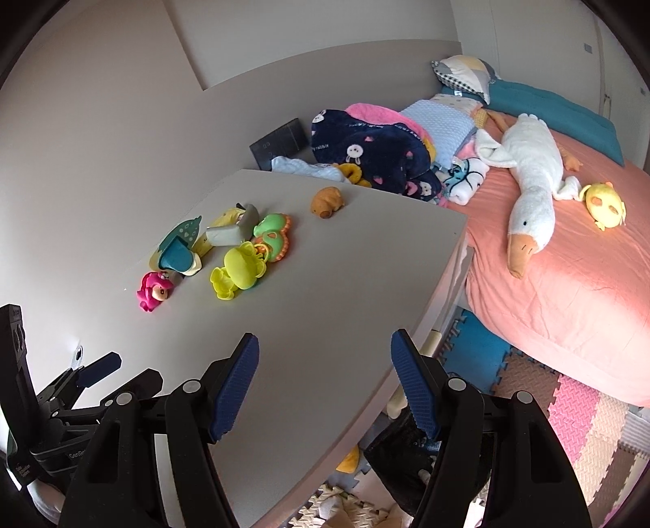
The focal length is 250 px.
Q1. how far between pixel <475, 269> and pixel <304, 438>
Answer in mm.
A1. 668

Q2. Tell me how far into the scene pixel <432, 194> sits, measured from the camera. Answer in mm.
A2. 523

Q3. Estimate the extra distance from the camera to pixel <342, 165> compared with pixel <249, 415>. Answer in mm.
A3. 304

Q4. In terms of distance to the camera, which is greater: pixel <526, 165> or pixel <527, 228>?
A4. pixel <526, 165>

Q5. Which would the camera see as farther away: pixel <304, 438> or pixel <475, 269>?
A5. pixel <475, 269>

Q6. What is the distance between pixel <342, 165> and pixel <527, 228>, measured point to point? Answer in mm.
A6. 484

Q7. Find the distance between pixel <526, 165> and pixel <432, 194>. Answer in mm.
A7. 441

